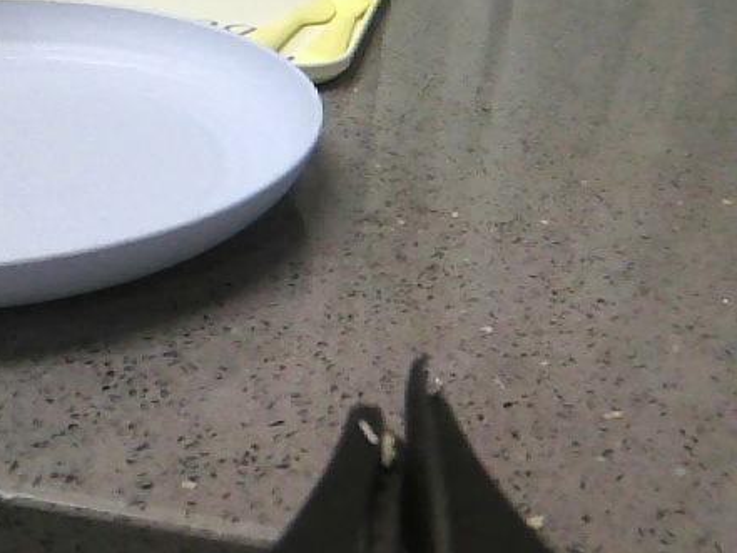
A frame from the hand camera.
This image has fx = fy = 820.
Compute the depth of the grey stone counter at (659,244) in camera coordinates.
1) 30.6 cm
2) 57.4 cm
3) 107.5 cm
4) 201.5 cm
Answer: 1
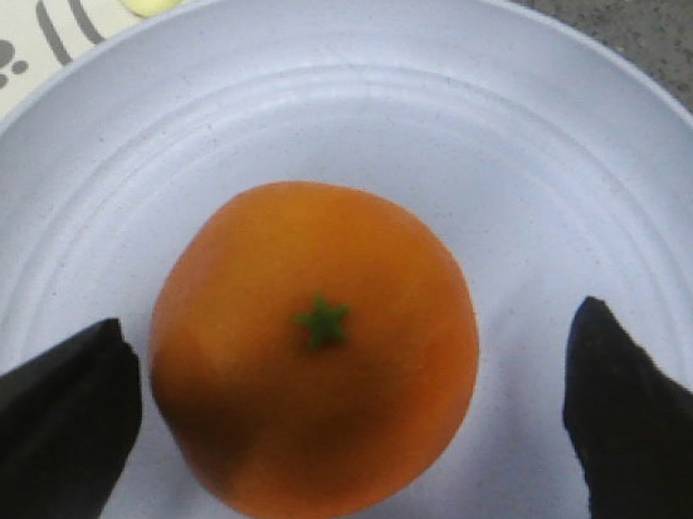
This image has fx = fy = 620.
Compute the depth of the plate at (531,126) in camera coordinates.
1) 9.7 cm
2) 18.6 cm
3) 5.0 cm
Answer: 2
